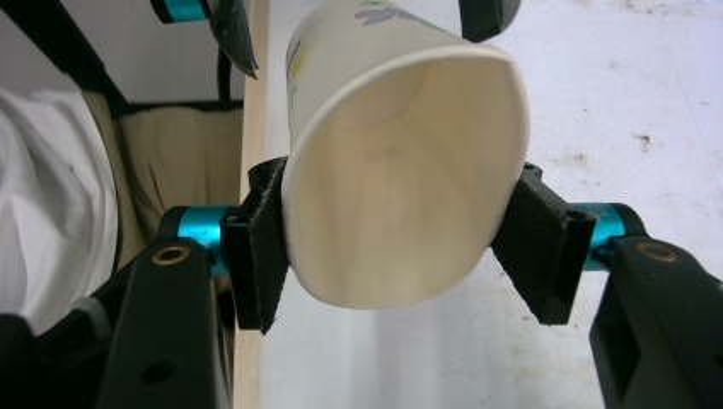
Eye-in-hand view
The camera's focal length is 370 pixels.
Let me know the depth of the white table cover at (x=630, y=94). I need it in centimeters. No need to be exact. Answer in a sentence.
The white table cover at (x=630, y=94) appears at a camera distance of 26 cm.

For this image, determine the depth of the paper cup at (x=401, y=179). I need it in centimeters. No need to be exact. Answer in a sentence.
Measured from the camera, the paper cup at (x=401, y=179) is 12 cm away.

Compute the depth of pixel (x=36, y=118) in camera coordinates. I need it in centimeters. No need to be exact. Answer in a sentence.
Along the camera's viewing axis, pixel (x=36, y=118) is 28 cm out.

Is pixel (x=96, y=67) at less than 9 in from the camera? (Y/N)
N

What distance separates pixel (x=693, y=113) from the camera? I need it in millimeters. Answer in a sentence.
Along the camera's viewing axis, pixel (x=693, y=113) is 261 mm out.

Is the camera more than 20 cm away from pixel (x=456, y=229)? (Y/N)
N

